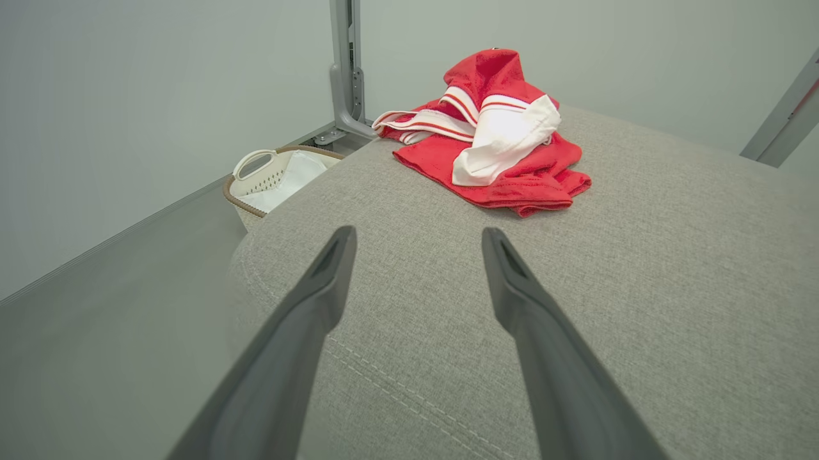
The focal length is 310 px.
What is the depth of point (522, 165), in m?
0.26
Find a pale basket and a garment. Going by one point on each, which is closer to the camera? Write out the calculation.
Pale basket: at (263, 179), depth ≈ 71.4 cm
Garment: at (487, 147), depth ≈ 26.1 cm
Depths: 26.1 < 71.4
Closer: garment
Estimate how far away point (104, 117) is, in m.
0.49
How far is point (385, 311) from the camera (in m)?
0.20
